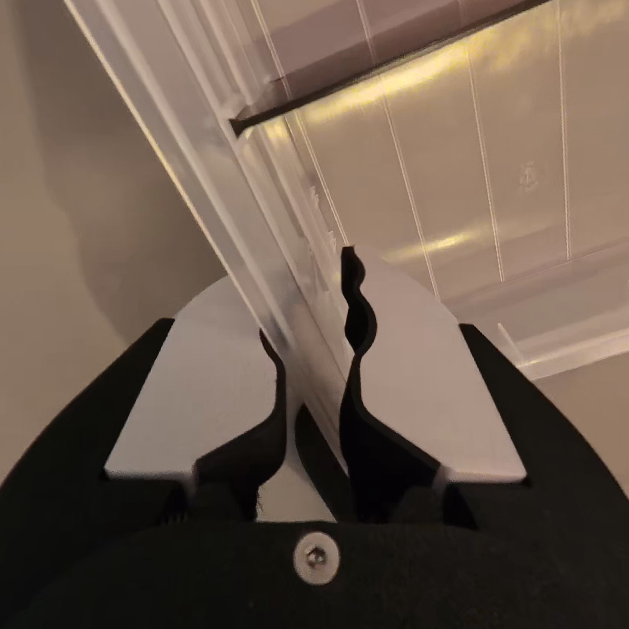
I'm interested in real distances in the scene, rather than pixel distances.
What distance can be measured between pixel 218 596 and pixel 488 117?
0.590 ft

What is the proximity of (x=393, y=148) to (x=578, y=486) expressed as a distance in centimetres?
14.0

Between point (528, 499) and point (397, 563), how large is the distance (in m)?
0.025

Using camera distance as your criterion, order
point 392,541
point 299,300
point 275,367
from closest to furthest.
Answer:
point 392,541, point 275,367, point 299,300

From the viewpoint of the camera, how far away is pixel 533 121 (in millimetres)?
160

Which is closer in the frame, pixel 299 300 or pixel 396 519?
pixel 396 519

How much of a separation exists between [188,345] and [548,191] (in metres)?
0.176

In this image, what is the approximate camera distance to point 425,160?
0.549ft

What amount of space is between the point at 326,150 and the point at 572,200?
12.1 centimetres

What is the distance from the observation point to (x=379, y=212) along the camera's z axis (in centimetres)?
18.1

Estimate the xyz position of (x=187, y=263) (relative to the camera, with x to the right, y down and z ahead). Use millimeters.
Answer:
(-61, -26, 190)

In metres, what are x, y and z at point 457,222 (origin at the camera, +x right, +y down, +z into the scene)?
(0.069, -0.046, 0.186)

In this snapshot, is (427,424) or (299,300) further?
(299,300)

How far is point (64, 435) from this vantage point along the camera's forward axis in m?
0.070

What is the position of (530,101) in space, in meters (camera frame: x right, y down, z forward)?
(0.090, -0.089, 0.155)

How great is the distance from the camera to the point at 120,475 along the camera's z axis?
0.065m

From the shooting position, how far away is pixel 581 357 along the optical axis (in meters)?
0.181

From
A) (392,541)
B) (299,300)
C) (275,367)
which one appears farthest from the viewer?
(299,300)

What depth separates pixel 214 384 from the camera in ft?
0.261

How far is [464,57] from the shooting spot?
0.144 metres

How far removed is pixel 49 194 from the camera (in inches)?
6.55

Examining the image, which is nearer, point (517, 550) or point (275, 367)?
point (517, 550)
